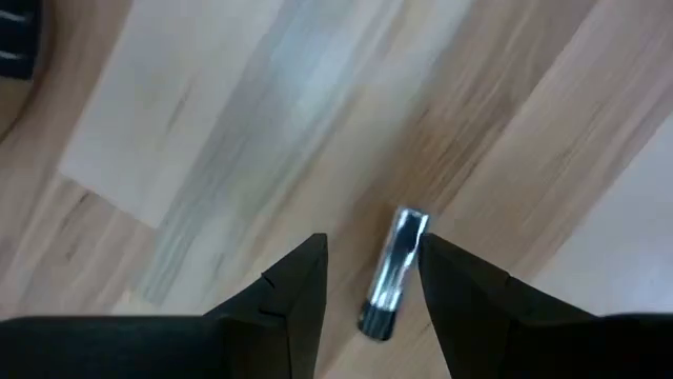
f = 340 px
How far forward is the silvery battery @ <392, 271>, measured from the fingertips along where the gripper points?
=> Approx. 1 cm.
